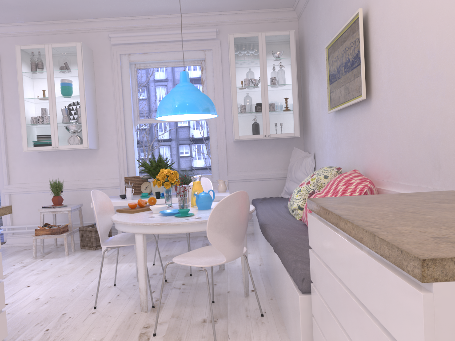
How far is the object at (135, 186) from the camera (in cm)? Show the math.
Edges: (124, 180), (147, 180)
Actual size ≈ 28.7 cm
Size in the image = 147 - 124 = 23 px
Focal length ≈ 390 px
Distance = focal length * actual size / size in the image = 390 * 28.7 / 23 = 486.7 cm
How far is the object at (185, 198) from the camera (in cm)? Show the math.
Edges: (184, 185), (182, 208)
Actual size ≈ 20.4 cm
Size in the image = sqrt((184 - 182)^2 + (208 - 185)^2) = 23 px
Distance = focal length * actual size / size in the image = 390 * 20.4 / 23 = 345.9 cm
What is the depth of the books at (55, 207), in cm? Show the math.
Edges: (41, 207), (67, 206)
Actual size ≈ 31.5 cm
Size in the image = sqrt((67 - 41)^2 + (207 - 206)^2) = 26 px
Distance = focal length * actual size / size in the image = 390 * 31.5 / 26 = 472.5 cm
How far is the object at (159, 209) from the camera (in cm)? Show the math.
Edges: (149, 207), (167, 206)
Actual size ≈ 14.8 cm
Size in the image = sqrt((167 - 149)^2 + (207 - 206)^2) = 18 px
Distance = focal length * actual size / size in the image = 390 * 14.8 / 18 = 320.7 cm
